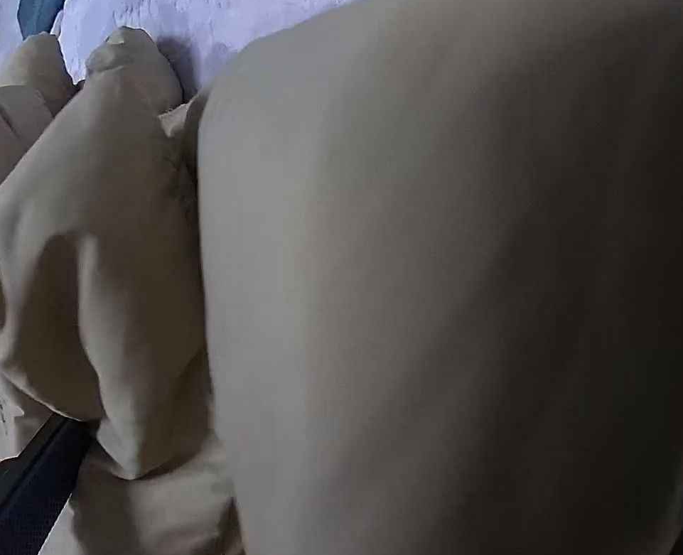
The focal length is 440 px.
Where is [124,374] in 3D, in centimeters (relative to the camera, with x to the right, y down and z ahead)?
(-4.9, 2.2, 8.8)

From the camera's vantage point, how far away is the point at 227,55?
0.18 meters

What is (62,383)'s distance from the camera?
3.58 inches

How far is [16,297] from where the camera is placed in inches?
3.29

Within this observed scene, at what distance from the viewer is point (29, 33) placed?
549 mm

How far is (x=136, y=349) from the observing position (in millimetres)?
89

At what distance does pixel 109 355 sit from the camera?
8.7cm

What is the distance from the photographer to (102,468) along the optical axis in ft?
0.31

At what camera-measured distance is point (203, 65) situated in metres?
0.20

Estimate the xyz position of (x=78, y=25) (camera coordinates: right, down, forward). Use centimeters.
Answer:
(-31.1, -32.2, 40.3)

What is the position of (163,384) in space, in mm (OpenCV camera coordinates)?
(-41, 25, 92)

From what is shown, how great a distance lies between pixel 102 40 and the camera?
0.31 meters
